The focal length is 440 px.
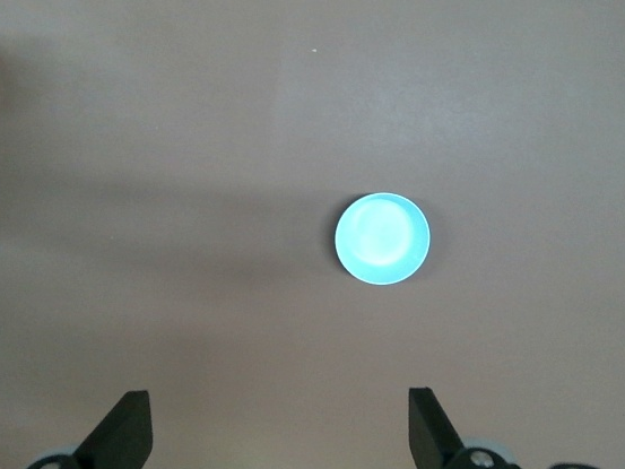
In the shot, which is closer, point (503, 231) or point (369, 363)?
point (503, 231)

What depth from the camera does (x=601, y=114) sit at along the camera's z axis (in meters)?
0.552

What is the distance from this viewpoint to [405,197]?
23.07 inches

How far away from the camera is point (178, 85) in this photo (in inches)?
22.50

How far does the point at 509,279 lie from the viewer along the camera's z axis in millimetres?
600

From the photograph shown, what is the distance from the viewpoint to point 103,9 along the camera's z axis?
55.7 cm

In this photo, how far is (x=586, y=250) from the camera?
0.587m

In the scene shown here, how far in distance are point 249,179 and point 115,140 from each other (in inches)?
7.44

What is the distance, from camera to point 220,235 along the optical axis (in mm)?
608

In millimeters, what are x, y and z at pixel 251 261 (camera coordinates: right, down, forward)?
(-85, 38, 613)

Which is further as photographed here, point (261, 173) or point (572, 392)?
point (572, 392)

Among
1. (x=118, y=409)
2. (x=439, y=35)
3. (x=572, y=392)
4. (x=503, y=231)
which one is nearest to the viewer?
(x=118, y=409)

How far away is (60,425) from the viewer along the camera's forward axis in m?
0.680

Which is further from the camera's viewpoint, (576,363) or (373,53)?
(576,363)

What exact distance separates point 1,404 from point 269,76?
65.1 centimetres

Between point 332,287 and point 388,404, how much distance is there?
19.8 cm

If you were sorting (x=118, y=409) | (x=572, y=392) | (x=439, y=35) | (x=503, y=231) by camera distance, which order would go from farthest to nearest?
(x=572, y=392)
(x=503, y=231)
(x=439, y=35)
(x=118, y=409)

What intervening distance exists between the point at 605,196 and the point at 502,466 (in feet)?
1.934

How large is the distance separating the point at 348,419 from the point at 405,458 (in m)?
0.107

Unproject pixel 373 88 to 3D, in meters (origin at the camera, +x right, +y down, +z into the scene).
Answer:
(0.078, -0.187, 0.560)

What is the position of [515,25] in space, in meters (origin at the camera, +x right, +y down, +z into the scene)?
(0.251, -0.258, 0.537)

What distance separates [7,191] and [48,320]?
0.645ft

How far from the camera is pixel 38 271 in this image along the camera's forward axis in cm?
63.3
